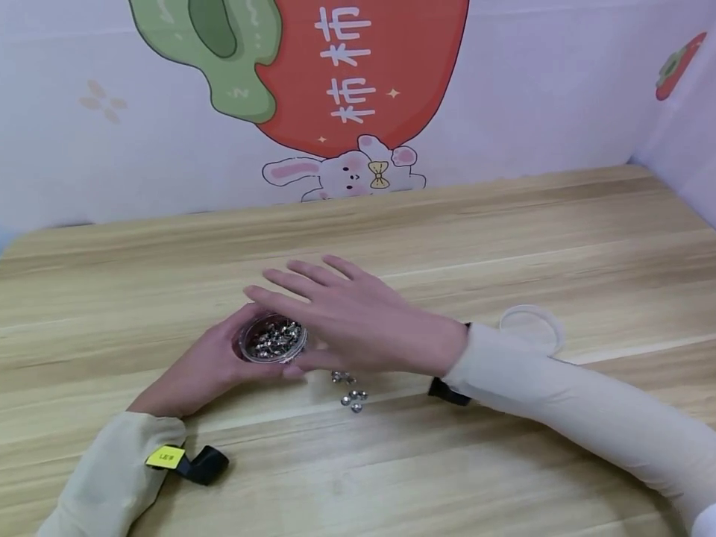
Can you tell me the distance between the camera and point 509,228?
0.489 m

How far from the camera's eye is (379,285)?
0.994ft

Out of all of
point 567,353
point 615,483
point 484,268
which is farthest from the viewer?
point 484,268

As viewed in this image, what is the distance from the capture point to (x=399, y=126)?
0.479m

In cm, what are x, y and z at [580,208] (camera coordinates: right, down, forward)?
(34.1, -10.3, 49.9)

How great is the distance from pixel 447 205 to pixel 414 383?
0.310 m

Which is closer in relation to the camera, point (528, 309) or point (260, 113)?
point (528, 309)

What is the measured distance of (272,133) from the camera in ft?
1.587

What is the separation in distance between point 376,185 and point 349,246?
0.135 m

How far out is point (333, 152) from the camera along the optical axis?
507mm

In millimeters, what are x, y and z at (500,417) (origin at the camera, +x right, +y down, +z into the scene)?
(139, 162, 328)

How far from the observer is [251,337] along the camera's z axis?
1.362 feet

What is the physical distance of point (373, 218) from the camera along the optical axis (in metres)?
0.531

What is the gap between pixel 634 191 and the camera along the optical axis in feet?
1.667

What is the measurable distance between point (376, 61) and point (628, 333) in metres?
0.458

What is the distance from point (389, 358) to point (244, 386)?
0.189 m

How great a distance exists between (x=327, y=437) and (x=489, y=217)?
385mm

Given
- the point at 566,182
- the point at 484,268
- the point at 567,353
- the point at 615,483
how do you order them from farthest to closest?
the point at 566,182 > the point at 484,268 > the point at 567,353 > the point at 615,483

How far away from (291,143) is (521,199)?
0.355m

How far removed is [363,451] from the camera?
1.066 ft

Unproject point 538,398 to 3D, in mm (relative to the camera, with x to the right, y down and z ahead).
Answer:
(131, 105, 240)

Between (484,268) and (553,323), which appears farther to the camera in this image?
(484,268)

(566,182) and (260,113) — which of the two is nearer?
(260,113)
